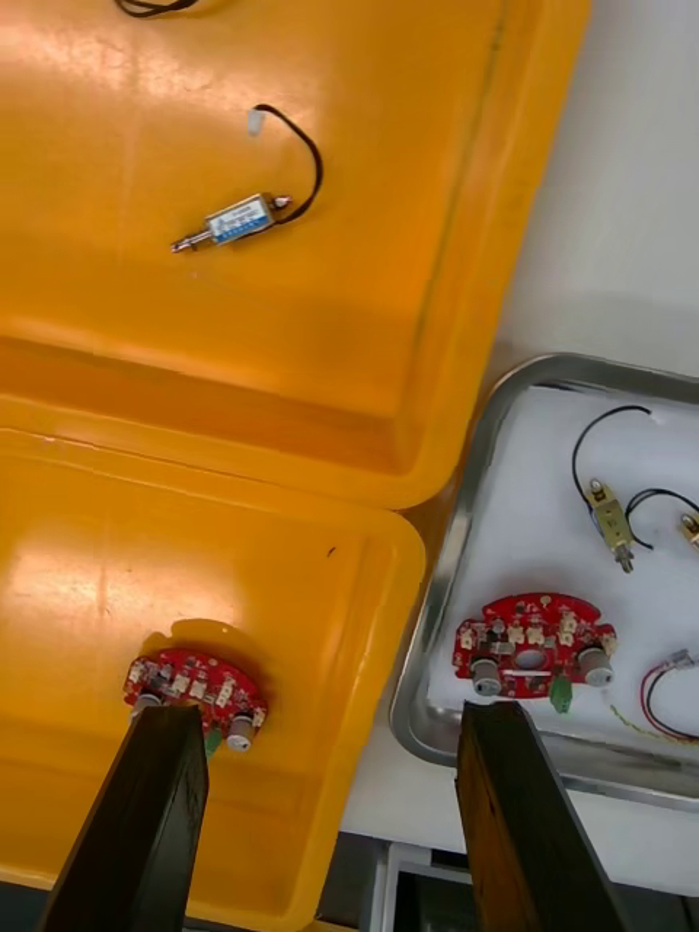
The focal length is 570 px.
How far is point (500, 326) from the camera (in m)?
0.284
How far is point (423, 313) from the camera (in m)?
0.282
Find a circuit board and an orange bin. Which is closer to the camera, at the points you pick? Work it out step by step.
Circuit board: at (527, 645), depth ~ 33.4 cm
Orange bin: at (246, 447), depth ~ 24.2 cm
Depths: 24.2 < 33.4
Closer to the camera: orange bin
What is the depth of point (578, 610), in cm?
32.0
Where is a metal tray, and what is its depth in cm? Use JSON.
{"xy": [418, 725], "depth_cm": 35.1}
